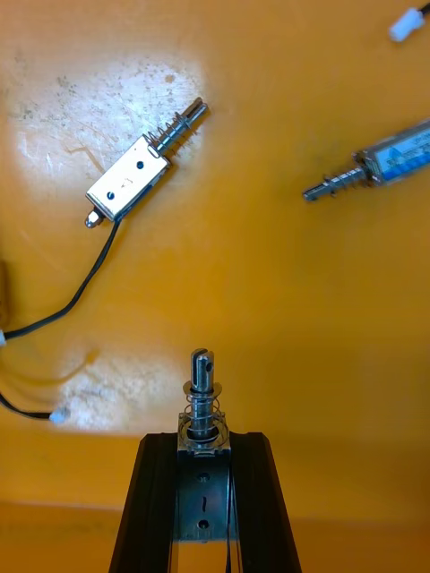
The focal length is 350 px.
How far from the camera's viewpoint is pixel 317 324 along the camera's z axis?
0.15 meters

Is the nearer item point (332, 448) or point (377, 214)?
point (377, 214)

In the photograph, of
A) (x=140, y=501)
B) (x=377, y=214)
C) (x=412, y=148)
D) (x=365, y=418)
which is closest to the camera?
(x=140, y=501)

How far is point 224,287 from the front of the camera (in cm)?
15.0

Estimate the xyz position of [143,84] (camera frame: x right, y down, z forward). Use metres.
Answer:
(-0.023, -0.071, 0.128)

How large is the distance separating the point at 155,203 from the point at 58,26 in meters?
0.07

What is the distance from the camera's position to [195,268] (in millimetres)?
148

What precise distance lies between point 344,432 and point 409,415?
1.22 inches

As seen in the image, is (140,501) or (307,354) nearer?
(140,501)

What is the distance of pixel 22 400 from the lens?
17.4 centimetres

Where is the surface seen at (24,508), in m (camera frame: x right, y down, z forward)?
(-0.103, 0.130, 0.196)

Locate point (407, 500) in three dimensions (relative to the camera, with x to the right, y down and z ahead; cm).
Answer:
(10.4, 11.5, 18.0)

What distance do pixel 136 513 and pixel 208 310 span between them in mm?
88

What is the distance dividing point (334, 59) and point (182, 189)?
2.78 inches

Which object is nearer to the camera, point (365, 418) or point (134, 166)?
point (134, 166)

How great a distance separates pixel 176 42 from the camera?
4.84 inches

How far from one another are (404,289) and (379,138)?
0.06 metres

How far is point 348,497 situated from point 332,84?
0.638 ft

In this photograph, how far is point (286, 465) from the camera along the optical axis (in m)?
0.18

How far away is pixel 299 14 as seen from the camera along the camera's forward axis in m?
0.12

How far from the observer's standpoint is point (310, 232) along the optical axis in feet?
0.46

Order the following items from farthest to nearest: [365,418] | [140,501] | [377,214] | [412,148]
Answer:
[365,418]
[377,214]
[412,148]
[140,501]

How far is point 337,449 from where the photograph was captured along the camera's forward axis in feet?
0.56
